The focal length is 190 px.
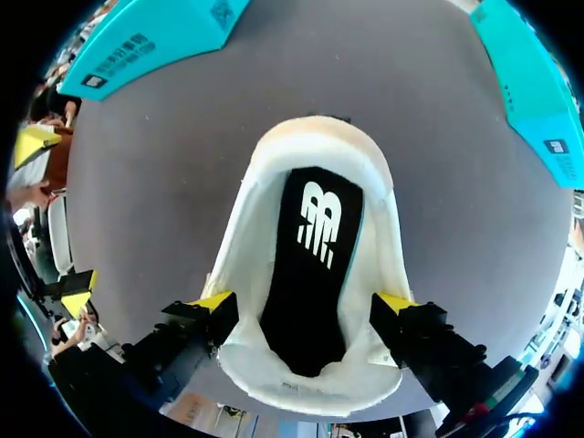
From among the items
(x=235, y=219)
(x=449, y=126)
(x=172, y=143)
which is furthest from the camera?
(x=172, y=143)

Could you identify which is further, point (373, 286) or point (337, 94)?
point (337, 94)

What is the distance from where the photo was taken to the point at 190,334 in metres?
0.06

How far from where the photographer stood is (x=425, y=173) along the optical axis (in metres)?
0.16

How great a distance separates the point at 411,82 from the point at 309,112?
0.12m

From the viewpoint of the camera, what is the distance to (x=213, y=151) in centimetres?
16.9

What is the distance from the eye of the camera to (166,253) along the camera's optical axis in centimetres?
19.4

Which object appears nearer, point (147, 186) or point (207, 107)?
point (207, 107)

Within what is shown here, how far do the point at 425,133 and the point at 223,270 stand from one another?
212 millimetres

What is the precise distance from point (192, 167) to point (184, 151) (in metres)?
0.02

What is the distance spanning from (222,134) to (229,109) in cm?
2.8

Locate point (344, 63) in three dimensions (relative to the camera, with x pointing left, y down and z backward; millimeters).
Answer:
(-41, -166, -143)

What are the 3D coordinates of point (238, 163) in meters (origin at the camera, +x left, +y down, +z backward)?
(0.063, -0.058, -0.170)

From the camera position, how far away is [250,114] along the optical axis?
160 millimetres

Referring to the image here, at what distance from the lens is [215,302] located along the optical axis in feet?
0.27

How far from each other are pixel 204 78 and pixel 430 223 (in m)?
0.30

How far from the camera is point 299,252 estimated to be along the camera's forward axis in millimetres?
139

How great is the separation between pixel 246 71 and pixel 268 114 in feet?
0.21

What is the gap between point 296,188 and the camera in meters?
0.14

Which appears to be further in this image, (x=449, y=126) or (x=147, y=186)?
(x=147, y=186)

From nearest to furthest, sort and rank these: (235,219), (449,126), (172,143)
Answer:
1. (235,219)
2. (449,126)
3. (172,143)

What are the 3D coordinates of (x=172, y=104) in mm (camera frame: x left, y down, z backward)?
(162, -148, -160)

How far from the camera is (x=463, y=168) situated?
0.505 feet
